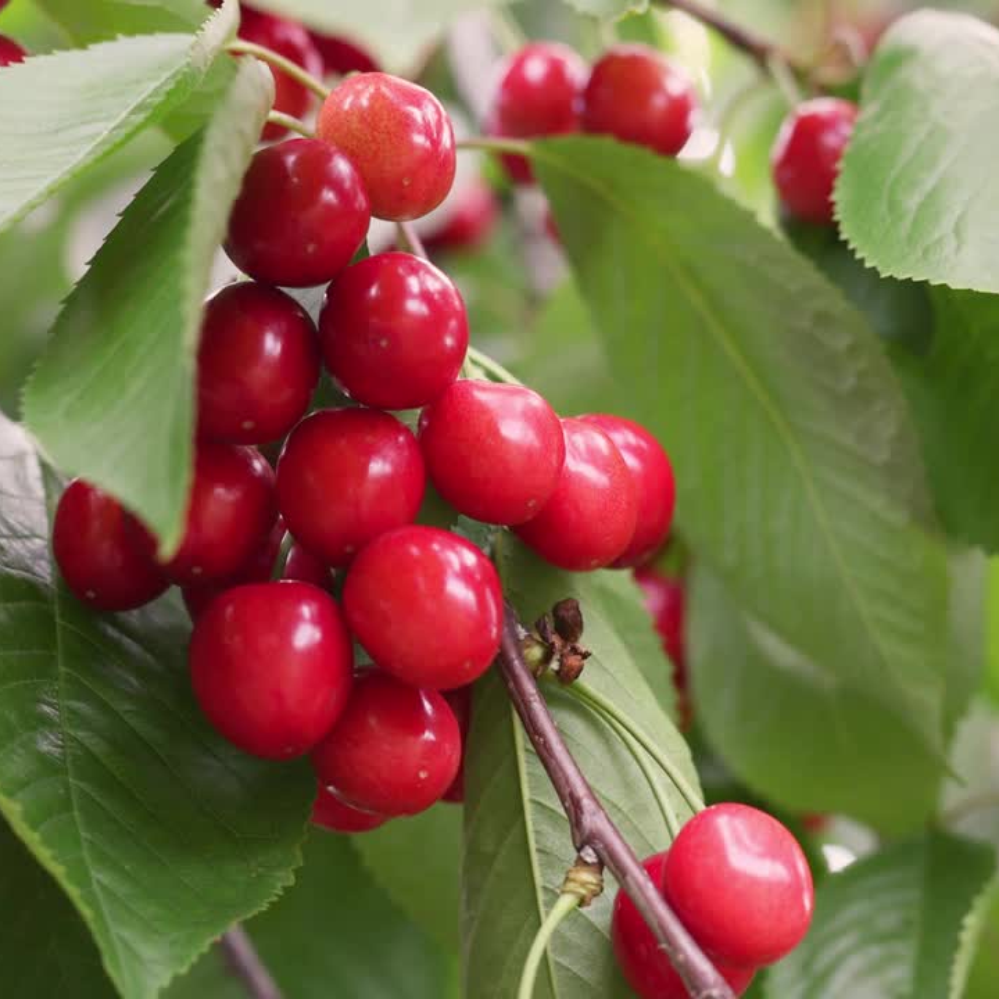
the red cherry at (272,668) depth estimate:
272 mm
range to the green leaf at (766,432):
366 mm
distance from camera to the point at (899,239):
313 mm
range the red cherry at (272,668) to the green leaf at (766,432):
127 mm
shallower of the point at (88,731) and the point at (915,142):
The point at (88,731)
